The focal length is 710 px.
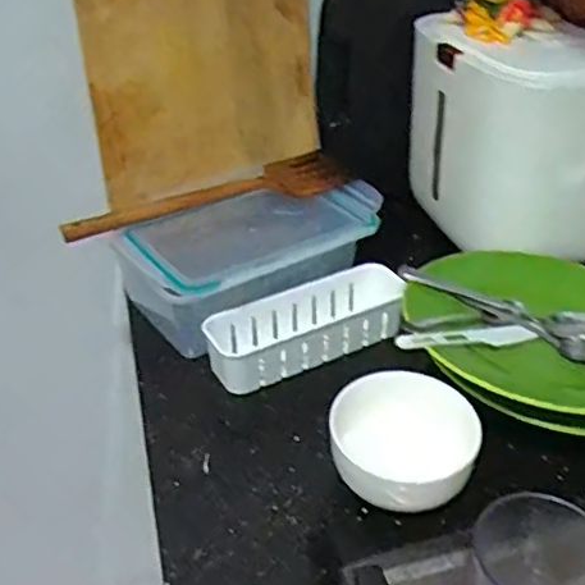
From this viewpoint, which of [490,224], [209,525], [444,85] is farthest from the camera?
[490,224]

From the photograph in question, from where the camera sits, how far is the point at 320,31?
31.24 inches

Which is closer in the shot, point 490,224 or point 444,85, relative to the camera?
point 444,85

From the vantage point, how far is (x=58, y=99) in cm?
104.4

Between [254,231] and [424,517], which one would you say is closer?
[424,517]

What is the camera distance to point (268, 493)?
0.57m

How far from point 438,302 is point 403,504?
0.609 feet

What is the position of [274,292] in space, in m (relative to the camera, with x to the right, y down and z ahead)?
(-0.017, 0.000, 0.691)

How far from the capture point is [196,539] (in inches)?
21.19

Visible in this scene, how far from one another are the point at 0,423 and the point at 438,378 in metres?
0.70

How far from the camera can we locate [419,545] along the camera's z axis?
53.8 cm

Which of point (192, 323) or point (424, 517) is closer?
point (424, 517)

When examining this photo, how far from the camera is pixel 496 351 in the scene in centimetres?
59.2

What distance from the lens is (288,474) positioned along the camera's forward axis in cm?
58.7

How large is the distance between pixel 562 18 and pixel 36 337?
769mm

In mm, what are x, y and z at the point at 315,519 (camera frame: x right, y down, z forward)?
(18, 174, 556)

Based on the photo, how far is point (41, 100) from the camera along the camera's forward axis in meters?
1.01

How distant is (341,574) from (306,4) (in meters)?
0.58

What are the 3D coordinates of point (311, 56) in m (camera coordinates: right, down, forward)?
(0.022, -0.267, 0.801)

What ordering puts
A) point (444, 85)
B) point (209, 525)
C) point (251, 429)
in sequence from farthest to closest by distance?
point (444, 85) → point (251, 429) → point (209, 525)

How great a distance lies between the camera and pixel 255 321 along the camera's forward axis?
698mm

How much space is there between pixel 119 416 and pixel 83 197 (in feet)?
1.36

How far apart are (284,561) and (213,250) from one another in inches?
13.38
